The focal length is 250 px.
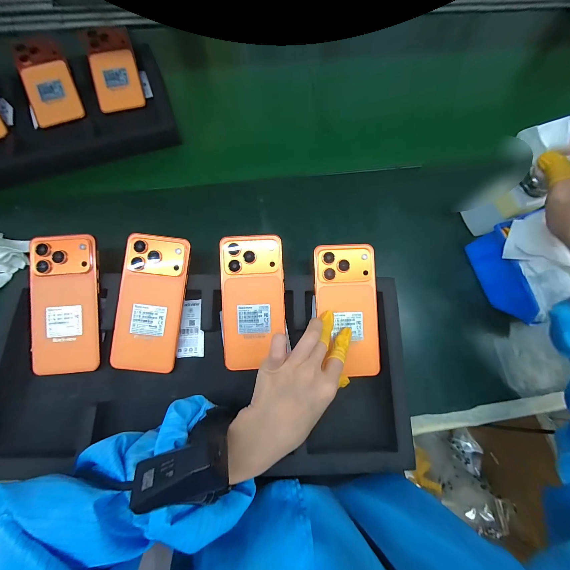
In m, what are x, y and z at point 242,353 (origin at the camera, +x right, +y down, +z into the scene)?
(-0.052, 0.084, 0.300)

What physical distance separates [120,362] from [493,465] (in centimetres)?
93.4

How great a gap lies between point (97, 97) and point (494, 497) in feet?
4.104

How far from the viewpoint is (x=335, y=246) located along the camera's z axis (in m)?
0.309

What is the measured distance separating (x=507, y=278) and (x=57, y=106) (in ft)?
2.360

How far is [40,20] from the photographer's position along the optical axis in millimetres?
432

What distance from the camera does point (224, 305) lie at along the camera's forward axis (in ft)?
0.992

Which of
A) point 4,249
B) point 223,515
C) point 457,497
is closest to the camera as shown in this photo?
point 223,515

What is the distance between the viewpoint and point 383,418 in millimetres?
283

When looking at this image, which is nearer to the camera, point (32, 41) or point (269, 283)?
point (269, 283)

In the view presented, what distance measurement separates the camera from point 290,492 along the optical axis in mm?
249

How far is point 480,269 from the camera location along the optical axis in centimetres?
35.4

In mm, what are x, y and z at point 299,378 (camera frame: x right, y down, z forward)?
(13, 89, 233)

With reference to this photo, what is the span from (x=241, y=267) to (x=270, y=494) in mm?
242

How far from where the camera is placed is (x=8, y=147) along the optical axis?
37.2 cm

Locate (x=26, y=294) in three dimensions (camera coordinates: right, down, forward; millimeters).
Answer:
(-310, 12, 294)

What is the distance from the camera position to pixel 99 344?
29.8 cm

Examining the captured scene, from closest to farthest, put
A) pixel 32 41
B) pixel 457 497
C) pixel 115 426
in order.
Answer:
pixel 115 426 < pixel 32 41 < pixel 457 497

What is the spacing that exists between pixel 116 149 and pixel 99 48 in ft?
0.571

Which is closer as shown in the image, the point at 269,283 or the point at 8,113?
the point at 269,283

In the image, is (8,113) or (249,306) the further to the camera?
(8,113)

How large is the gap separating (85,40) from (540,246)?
72.8 cm

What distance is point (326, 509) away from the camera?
0.235m
